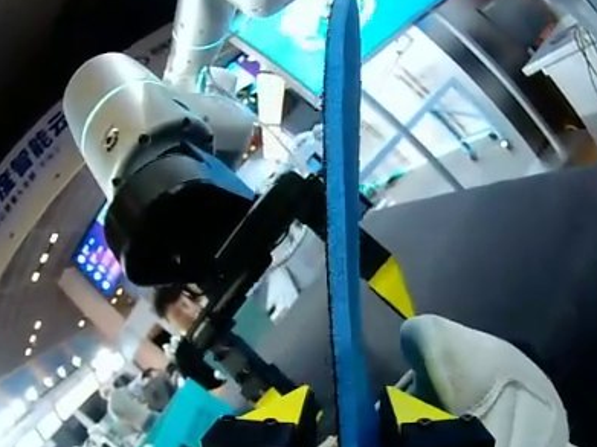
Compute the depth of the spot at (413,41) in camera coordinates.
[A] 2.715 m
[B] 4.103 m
[A] 2.715 m
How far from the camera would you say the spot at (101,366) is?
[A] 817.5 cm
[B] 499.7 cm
[B] 499.7 cm
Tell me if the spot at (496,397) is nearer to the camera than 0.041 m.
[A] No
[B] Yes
[A] No
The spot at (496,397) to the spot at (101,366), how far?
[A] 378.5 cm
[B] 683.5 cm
[B] 683.5 cm
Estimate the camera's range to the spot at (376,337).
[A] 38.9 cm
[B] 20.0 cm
[A] 38.9 cm
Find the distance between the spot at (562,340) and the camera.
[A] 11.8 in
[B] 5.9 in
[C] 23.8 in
[B] 5.9 in
